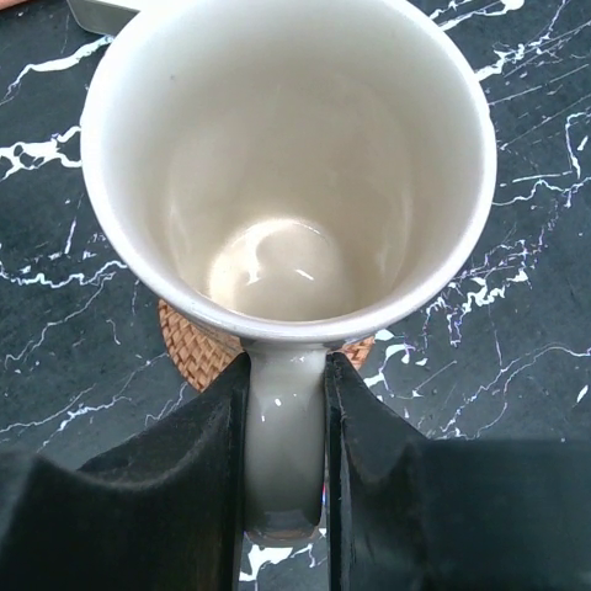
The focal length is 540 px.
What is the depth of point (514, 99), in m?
0.302
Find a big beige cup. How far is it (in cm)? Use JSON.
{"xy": [291, 148], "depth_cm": 16.2}
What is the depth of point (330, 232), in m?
0.181
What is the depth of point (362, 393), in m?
0.110
